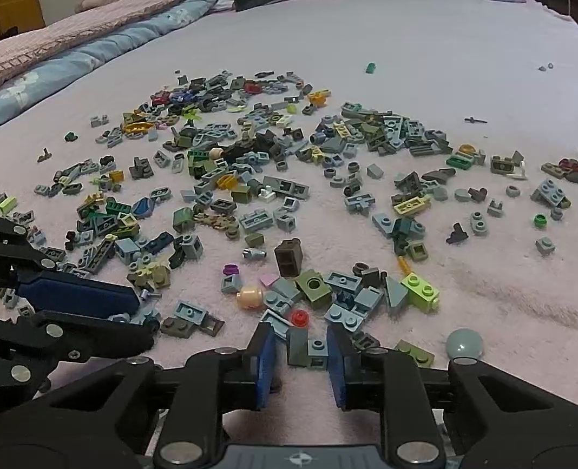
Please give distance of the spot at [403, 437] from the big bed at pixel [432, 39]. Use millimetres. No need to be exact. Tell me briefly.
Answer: About 659 millimetres apart.
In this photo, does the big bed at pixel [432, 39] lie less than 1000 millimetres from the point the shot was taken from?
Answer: Yes
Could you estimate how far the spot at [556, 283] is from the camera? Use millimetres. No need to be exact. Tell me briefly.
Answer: Looks like 161 millimetres.
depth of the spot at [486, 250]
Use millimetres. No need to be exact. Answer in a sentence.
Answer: It's 185 millimetres away.
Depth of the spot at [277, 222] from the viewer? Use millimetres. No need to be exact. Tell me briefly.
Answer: 222 millimetres, roughly.
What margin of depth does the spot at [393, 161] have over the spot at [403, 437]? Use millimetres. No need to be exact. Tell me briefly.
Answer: Something like 207 millimetres.
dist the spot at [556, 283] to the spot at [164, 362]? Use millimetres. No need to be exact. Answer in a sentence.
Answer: It comes to 183 millimetres.
